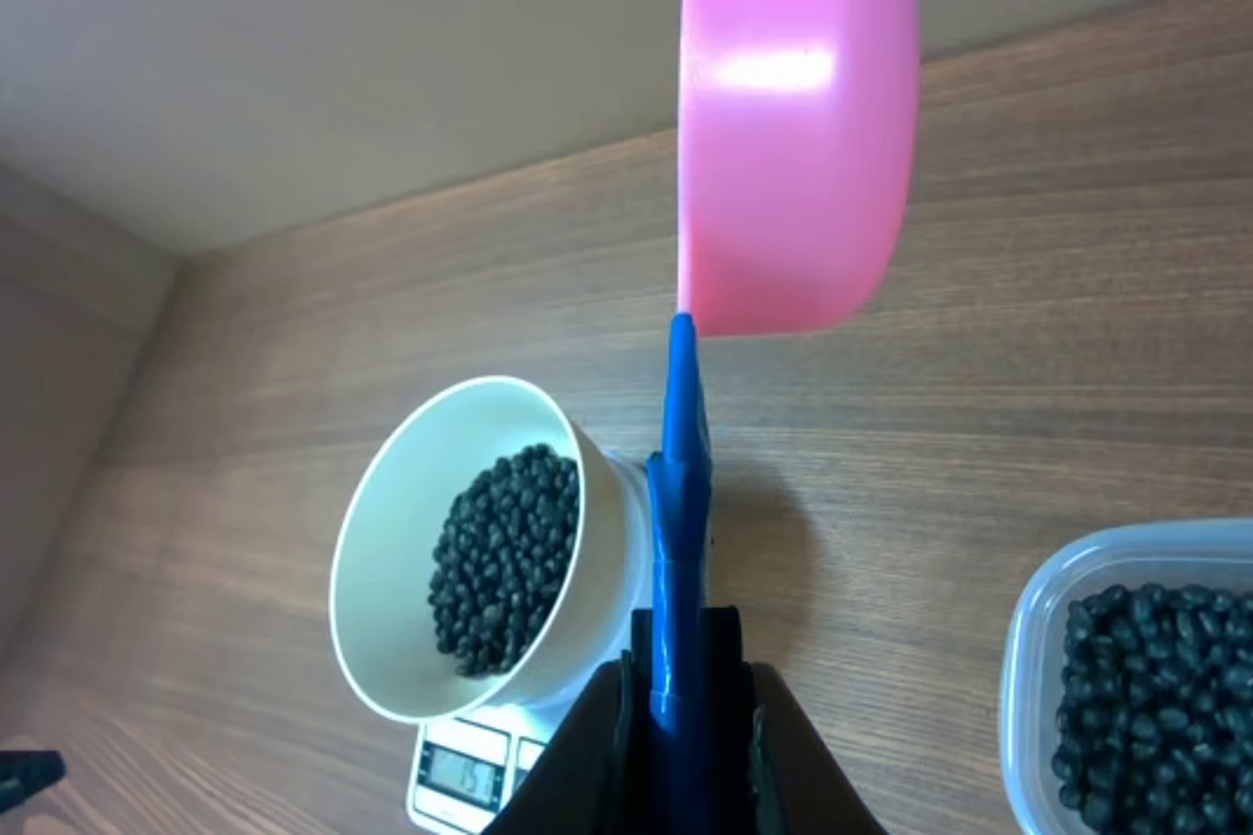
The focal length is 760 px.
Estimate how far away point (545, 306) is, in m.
0.546
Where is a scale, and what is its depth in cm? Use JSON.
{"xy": [477, 754], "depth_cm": 40.9}
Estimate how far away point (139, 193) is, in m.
0.811
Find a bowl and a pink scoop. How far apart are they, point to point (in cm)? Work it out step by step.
Bowl: at (493, 413), depth ~ 41.1 cm
Pink scoop: at (801, 66), depth ~ 11.2 cm
Offset in the image plane ~ 13.2 cm
Depth offset = 41.1 - 11.2 = 29.9 cm
Straight-line distance = sqrt(offset in the image plane**2 + depth offset**2) = sqrt(13.2**2 + 29.9**2) = 32.7 cm
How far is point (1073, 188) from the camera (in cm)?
36.9
